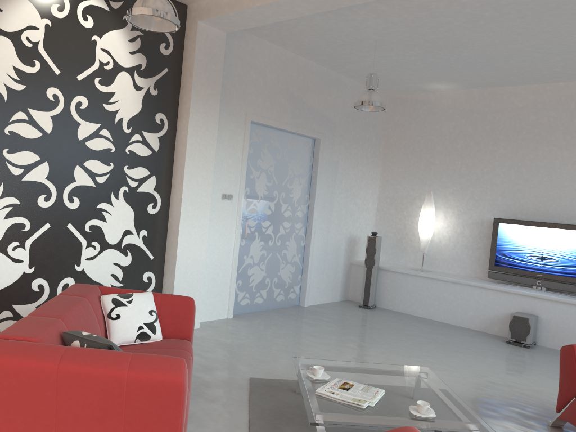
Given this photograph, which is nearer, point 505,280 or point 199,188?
point 199,188

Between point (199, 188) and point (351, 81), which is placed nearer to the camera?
point (199, 188)

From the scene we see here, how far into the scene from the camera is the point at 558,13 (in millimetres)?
4652

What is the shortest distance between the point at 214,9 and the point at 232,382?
142 inches

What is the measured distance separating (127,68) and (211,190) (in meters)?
1.52

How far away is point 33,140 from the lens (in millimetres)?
4279

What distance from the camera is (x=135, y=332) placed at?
356 cm

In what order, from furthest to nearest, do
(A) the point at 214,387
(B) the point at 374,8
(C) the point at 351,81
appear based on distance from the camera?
1. (C) the point at 351,81
2. (B) the point at 374,8
3. (A) the point at 214,387

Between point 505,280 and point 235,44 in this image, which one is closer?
point 235,44

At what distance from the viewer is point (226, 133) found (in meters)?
5.91

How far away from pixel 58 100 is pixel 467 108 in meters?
5.84

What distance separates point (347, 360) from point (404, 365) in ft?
3.46

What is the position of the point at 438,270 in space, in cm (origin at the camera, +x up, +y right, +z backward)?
(-87, 238, -788)

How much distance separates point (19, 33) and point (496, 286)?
6.17m

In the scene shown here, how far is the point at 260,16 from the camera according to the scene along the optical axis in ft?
16.1

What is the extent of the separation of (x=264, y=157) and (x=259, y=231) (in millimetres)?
976

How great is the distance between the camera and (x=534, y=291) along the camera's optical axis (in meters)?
6.58

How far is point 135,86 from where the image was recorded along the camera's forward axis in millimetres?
4965

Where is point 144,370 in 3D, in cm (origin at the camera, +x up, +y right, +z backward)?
(-73, -67, -234)

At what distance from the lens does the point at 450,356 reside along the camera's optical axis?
5426mm

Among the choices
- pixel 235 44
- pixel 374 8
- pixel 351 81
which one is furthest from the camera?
pixel 351 81

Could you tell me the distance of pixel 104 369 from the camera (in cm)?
230

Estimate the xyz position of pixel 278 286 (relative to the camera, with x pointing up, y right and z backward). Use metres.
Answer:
(-0.99, -0.14, -7.01)
